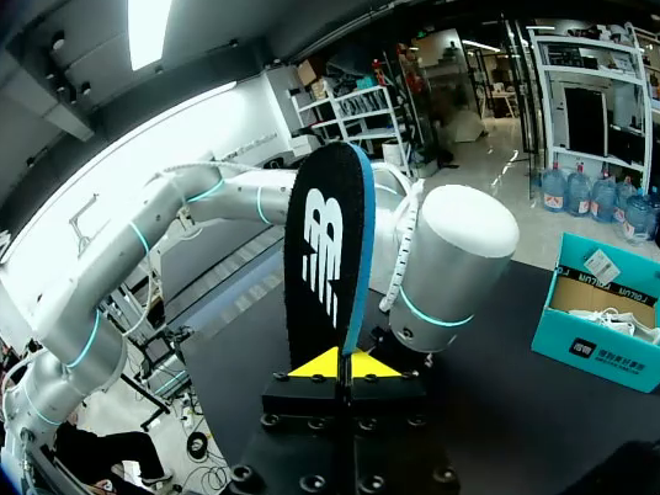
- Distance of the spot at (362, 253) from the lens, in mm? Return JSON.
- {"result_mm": 102}
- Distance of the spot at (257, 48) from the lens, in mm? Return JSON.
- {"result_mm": 3861}
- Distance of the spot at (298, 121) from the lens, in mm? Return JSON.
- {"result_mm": 4748}
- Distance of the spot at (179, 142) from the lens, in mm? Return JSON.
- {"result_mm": 3745}
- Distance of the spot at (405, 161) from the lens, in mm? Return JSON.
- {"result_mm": 3419}
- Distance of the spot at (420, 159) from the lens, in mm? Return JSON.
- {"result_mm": 3311}
